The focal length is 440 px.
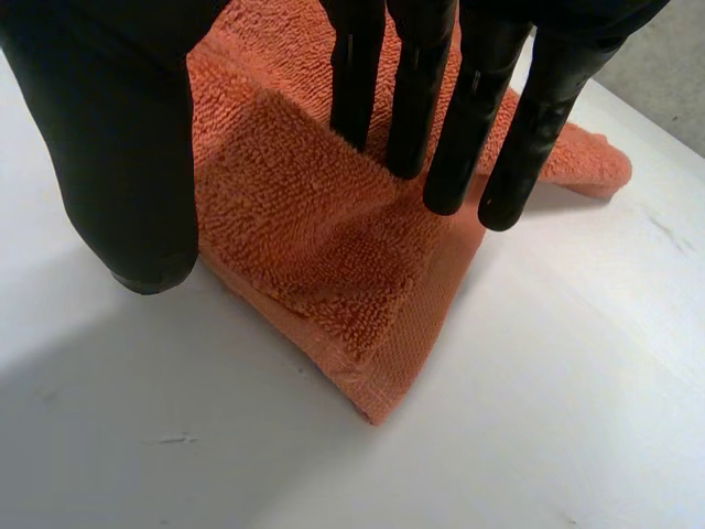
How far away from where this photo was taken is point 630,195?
312 mm

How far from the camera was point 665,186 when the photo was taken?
14.52 inches

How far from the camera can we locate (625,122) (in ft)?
1.634

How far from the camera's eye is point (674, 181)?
39.5 cm

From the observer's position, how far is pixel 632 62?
581 millimetres

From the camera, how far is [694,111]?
565 millimetres

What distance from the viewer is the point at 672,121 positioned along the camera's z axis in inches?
22.94
